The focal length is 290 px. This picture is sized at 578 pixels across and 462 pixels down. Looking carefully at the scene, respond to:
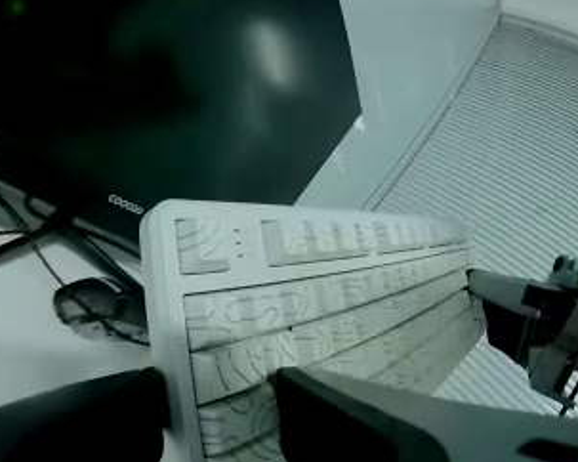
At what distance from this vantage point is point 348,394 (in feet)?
0.246

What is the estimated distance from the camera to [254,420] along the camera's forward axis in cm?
9.4

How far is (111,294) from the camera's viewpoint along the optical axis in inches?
9.41

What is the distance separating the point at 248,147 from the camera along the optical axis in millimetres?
355

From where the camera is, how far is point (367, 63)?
656mm

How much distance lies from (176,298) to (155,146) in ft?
0.695

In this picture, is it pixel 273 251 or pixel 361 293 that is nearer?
pixel 273 251

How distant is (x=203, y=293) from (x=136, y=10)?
217mm

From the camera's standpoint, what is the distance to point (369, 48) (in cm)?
63.2

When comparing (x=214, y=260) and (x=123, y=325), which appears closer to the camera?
(x=214, y=260)

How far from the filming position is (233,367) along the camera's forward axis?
0.303 ft

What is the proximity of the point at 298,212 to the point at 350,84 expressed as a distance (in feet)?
1.412

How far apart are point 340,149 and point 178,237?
2.384ft

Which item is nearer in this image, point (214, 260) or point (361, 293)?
point (214, 260)

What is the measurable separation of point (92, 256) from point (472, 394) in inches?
35.27

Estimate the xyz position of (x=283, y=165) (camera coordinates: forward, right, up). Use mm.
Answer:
(439, -7, 101)

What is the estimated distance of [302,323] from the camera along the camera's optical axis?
0.111m

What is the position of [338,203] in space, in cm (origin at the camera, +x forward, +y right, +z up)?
(88.8, 15.2, 8.4)

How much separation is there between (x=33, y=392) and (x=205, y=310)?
173 mm

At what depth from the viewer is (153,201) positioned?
0.279m

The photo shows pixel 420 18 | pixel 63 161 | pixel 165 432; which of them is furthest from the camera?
pixel 420 18

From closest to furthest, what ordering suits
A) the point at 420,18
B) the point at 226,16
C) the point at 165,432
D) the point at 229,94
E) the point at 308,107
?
the point at 165,432 → the point at 226,16 → the point at 229,94 → the point at 308,107 → the point at 420,18

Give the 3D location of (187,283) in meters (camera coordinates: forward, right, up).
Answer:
(0.087, -0.032, -0.017)
